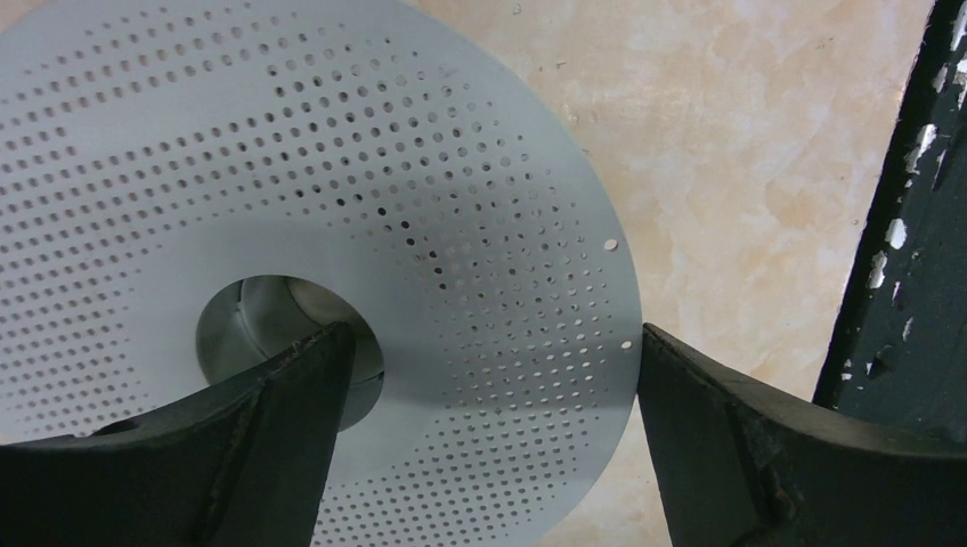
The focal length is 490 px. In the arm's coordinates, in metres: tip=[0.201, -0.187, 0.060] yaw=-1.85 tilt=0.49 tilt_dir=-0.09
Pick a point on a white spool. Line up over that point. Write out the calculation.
White spool: at (343, 148)
Where the gripper would land: (491, 337)
Offset right in the image ~ -0.033 m
Offset up in the image ~ 0.058 m
Image right, in the arm's axes = (cos(yaw), sin(yaw)) = (cos(-1.85), sin(-1.85)) = (-0.276, -0.961)
Image up, in the arm's axes = (-sin(yaw), cos(yaw)) = (0.961, -0.276)
Move = offset right * image right + offset up * image up = -0.033 * (-0.276, -0.961) + 0.058 * (0.961, -0.276) = (0.065, 0.016) m
New position = tip + move = (0.201, -0.187) + (0.065, 0.016) = (0.266, -0.171) m
Distance to move = sqrt(0.065**2 + 0.016**2) = 0.067 m
Lined up to begin with (within 0.02 m)? 0.067 >= 0.02, so no
